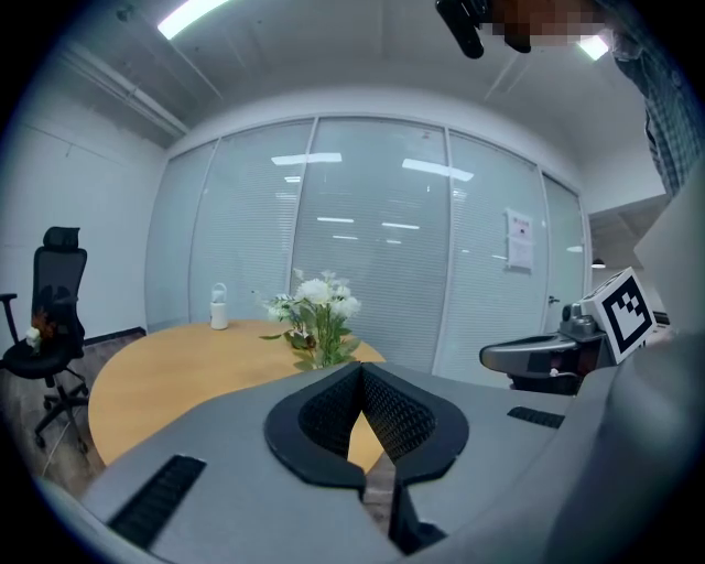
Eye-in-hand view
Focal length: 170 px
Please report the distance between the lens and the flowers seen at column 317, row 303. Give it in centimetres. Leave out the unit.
27.1
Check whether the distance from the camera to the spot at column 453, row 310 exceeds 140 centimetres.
no
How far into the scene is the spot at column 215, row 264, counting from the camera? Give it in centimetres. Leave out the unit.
111.7
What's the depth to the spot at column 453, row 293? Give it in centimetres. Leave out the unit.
105.1
